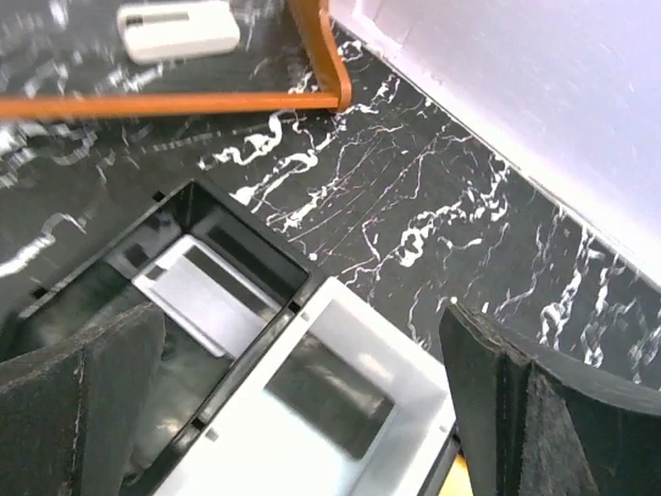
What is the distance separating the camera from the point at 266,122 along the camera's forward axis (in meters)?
0.46

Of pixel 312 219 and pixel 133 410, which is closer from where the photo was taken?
pixel 133 410

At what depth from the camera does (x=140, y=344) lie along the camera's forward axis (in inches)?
5.04

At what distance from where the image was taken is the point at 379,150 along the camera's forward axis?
1.605 ft

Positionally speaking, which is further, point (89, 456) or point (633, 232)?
point (633, 232)

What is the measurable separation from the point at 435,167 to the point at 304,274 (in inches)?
9.58

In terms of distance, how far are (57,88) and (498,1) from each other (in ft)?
1.34

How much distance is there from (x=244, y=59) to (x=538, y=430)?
1.557 ft

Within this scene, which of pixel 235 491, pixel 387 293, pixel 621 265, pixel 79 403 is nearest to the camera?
pixel 79 403

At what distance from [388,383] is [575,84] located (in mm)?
344

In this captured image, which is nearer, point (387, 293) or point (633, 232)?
point (387, 293)

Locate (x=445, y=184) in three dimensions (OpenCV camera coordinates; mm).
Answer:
(119, -65, 498)

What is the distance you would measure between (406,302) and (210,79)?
280mm

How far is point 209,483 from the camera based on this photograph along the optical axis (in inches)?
12.33

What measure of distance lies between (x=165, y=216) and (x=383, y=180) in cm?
22.6

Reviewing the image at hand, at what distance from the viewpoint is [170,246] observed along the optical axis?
0.37 m

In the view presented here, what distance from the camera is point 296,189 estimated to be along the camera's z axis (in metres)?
0.44

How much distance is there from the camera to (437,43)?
52.7 cm

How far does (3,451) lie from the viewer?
0.234 ft

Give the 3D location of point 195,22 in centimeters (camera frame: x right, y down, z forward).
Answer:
(-12.5, -20.9, 44.5)

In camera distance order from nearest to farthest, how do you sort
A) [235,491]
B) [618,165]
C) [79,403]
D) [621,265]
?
[79,403] → [235,491] → [618,165] → [621,265]

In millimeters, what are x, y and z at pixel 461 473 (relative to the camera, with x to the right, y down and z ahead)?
(99, 170, 356)

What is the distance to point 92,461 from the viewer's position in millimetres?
99
